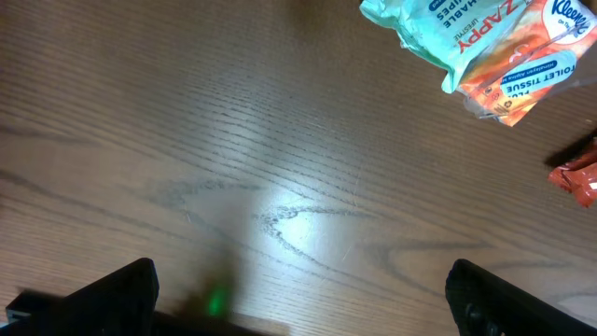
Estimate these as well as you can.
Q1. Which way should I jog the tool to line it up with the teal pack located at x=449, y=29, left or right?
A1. right

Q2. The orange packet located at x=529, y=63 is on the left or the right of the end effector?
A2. right

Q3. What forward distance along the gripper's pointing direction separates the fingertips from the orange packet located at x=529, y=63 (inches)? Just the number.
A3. 5

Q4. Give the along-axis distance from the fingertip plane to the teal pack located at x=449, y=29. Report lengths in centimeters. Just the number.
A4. 12

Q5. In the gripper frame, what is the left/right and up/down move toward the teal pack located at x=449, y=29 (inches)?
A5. right by 3, then up by 3

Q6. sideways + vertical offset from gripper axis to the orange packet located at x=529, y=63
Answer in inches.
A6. right by 6, then up by 2

